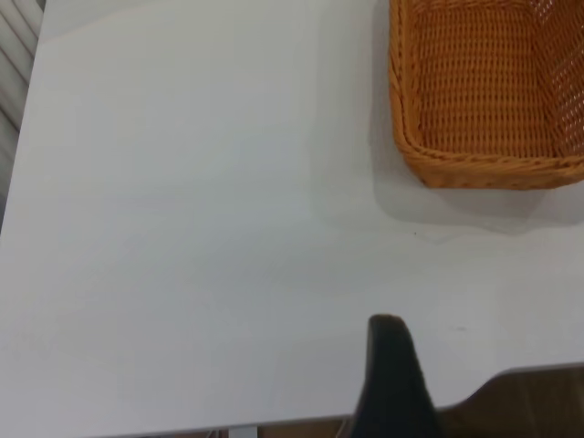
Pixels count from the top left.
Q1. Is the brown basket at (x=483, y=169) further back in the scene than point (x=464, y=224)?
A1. no

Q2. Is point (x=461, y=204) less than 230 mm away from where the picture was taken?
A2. no

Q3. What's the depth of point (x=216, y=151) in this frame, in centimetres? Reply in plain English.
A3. Along the camera's viewing axis, point (x=216, y=151) is 57.5 cm out.

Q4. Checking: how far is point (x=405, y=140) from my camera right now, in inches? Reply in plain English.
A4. In this image, the depth of point (x=405, y=140) is roughly 17.7 in.

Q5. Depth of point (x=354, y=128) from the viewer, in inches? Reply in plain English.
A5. From the lens, point (x=354, y=128) is about 22.7 in away.

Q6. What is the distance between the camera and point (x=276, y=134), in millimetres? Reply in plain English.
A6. Looking through the camera, point (x=276, y=134) is about 579 mm away.

